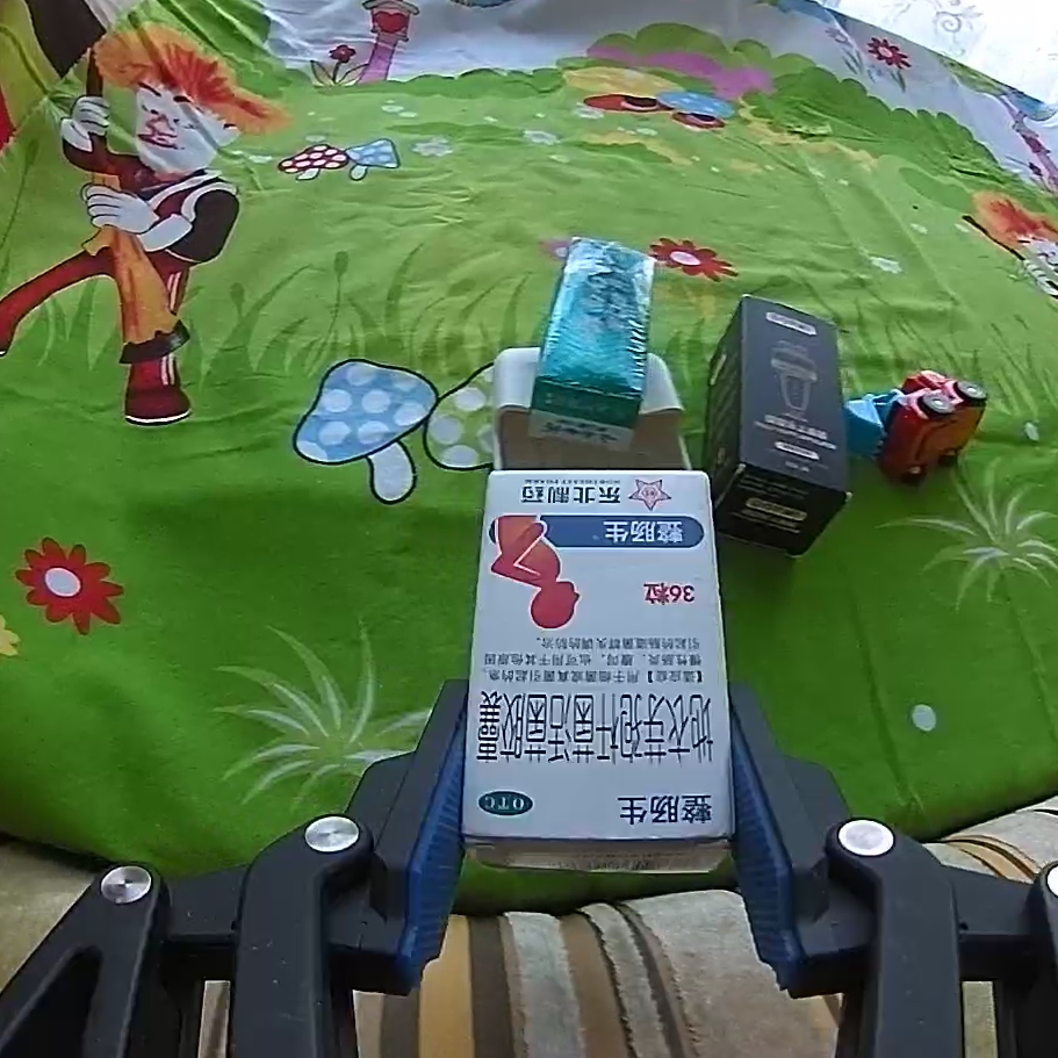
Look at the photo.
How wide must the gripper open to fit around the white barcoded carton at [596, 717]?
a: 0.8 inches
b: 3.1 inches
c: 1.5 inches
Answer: c
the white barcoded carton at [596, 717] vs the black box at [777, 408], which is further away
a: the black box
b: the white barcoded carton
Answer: a
